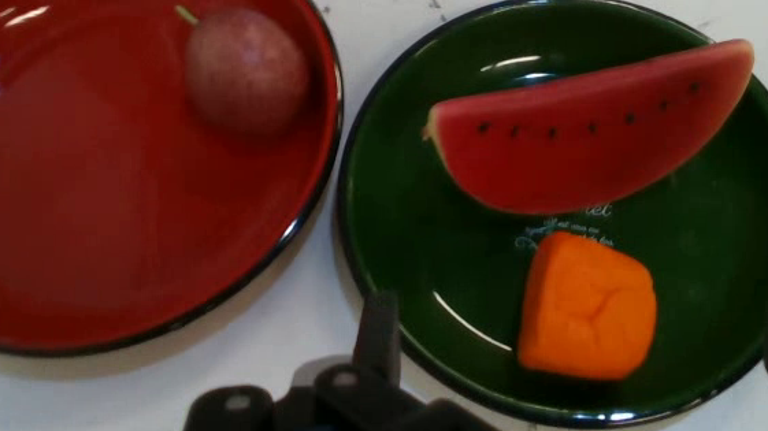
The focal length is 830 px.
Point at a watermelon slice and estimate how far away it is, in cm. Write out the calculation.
Location: (590, 134)
Edge pixels: (445, 169), (735, 108)
Apparent size = sqrt((735 - 445)**2 + (169 - 108)**2) = 296 px
Physical size ~ 14.0 cm
Depth = focal length * physical size / apparent size = 830 * 14.0 / 296 = 39.3 cm
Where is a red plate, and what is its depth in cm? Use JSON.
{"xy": [99, 238], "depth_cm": 42.4}
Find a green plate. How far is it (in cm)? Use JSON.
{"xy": [400, 253], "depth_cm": 41.0}
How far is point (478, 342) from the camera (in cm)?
39.3
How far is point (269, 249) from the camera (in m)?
0.38
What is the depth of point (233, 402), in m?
0.12
